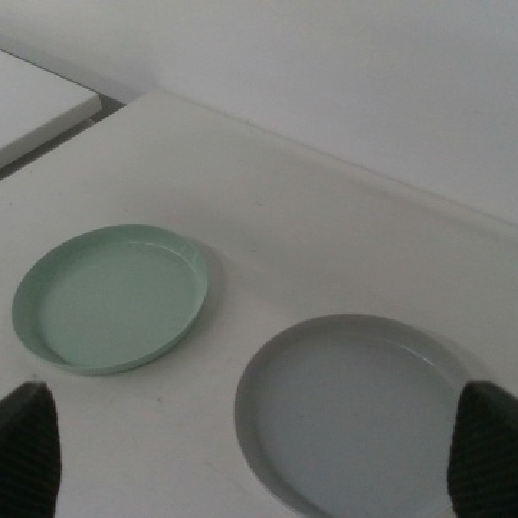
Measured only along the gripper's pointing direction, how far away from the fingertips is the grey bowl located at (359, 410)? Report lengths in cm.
About 34.0 centimetres.

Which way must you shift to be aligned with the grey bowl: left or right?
Right.

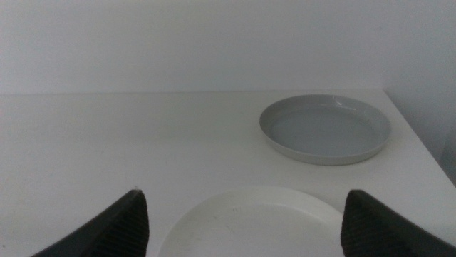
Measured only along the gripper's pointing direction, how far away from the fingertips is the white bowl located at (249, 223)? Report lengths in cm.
About 18.4 centimetres.

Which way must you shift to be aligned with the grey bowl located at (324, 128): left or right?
Right.

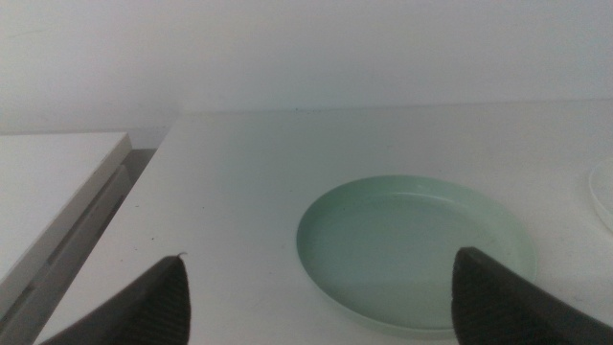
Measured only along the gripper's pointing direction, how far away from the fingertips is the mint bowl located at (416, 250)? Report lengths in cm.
About 22.1 centimetres.

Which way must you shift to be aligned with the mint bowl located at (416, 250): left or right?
Right.

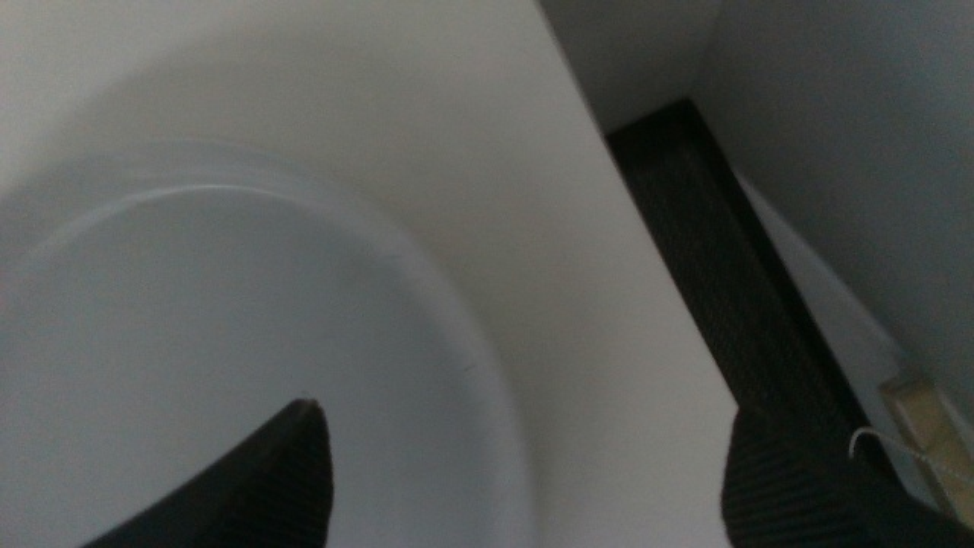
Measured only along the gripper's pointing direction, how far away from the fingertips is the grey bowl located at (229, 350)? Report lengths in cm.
About 6.8 centimetres.

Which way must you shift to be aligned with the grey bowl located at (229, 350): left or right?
Left.

